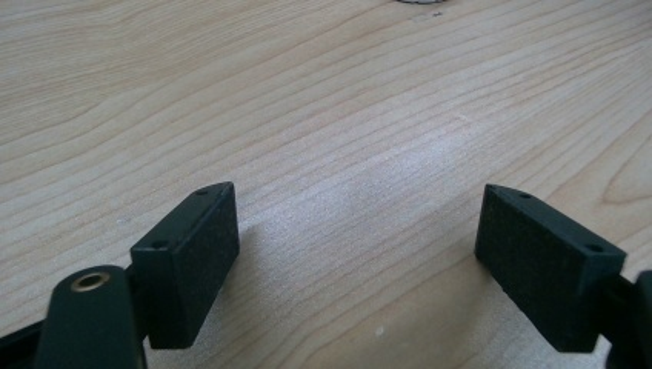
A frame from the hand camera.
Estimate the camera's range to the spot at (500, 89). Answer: 0.142 m
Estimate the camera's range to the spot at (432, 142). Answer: 0.128 m
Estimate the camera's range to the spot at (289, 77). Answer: 0.142 m
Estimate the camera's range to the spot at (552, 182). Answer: 0.121 m
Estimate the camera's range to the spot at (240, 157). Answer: 0.122 m
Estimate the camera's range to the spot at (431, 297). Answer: 0.099 m
